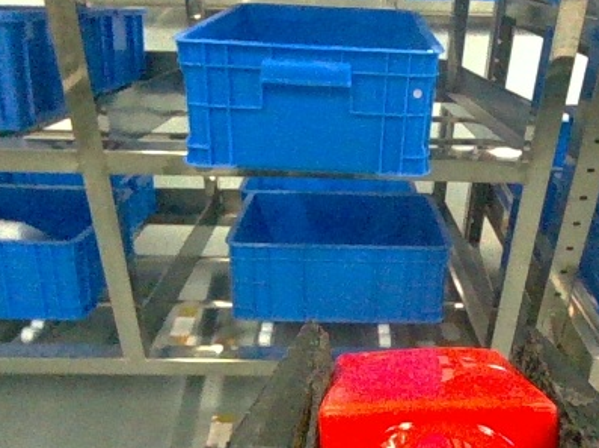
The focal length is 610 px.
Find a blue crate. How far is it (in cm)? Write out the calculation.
Location: (316, 255)
Endpoints: (231, 255), (446, 260)
Size in pixels = √((446 − 231)² + (260 − 255)²) = 215 px
Physical size ≈ 40.0 cm
Depth = focal length × physical size / size in pixels = 610 × 40.0 / 215 = 113.5 cm
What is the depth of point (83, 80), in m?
0.801
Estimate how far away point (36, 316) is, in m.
1.162
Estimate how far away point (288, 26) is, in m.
1.070
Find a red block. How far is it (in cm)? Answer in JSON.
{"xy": [439, 436], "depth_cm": 7.4}
